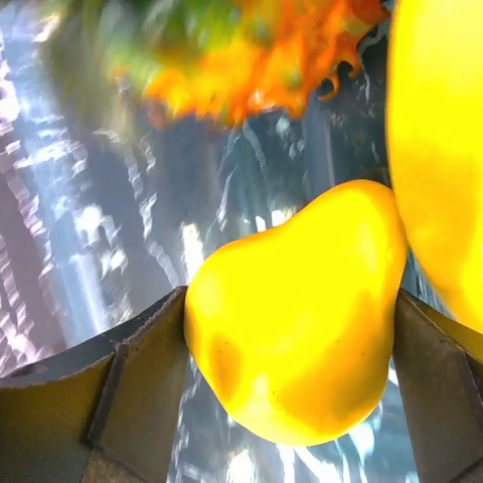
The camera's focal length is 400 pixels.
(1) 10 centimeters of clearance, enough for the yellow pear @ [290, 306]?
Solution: yes
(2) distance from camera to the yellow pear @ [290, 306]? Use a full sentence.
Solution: The camera sees the yellow pear @ [290, 306] at a depth of 11.9 centimeters.
